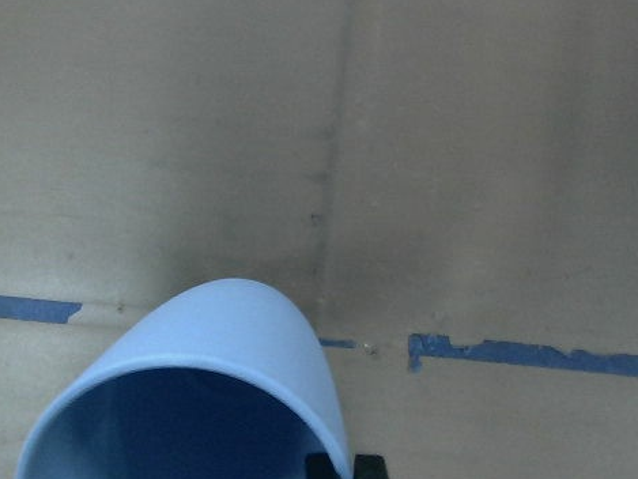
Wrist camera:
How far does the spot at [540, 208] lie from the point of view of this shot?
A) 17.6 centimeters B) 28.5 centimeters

B)

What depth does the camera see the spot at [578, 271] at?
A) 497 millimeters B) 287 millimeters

B)

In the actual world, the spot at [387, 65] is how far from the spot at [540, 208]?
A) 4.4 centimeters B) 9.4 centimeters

B)

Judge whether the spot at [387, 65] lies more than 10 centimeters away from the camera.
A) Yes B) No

A)

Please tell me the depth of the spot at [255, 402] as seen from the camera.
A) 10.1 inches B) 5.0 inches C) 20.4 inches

A)

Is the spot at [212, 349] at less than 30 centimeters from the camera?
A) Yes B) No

A)

